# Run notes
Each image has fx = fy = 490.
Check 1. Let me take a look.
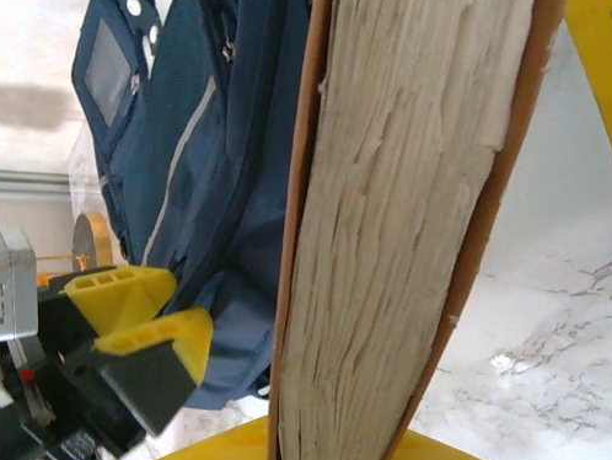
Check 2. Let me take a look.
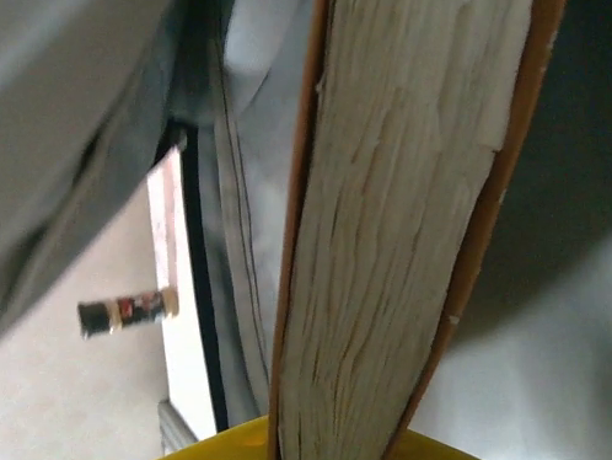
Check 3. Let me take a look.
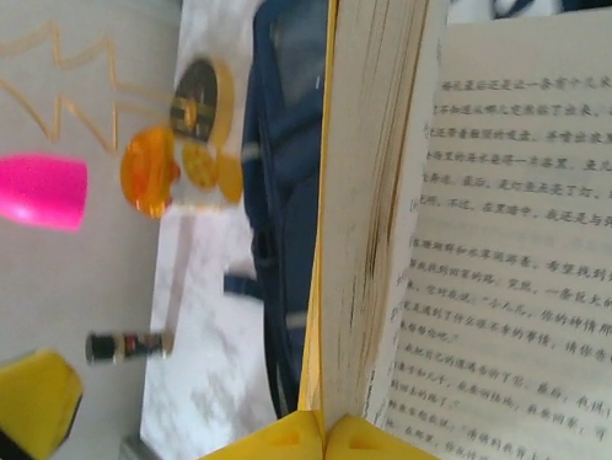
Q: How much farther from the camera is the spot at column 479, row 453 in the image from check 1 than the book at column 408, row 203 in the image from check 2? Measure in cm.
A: 15.6 centimetres.
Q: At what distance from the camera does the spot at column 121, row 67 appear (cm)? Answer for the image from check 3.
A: ~77.3 centimetres.
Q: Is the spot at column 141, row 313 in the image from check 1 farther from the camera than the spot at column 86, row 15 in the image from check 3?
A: No.
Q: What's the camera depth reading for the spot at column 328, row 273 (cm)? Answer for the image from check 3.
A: ~8.6 centimetres.
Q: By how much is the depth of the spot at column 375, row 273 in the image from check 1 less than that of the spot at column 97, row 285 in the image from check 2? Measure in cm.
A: 61.2 centimetres.
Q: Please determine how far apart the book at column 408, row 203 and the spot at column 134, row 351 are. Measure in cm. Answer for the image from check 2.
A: ~72.3 centimetres.
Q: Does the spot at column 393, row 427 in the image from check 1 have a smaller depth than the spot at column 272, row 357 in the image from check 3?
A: Yes.
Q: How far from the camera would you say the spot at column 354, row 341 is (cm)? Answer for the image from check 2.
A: ~6.1 centimetres.
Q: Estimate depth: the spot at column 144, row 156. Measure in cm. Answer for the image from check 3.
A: ~49.8 centimetres.
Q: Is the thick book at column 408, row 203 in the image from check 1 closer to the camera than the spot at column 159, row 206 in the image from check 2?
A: Yes.
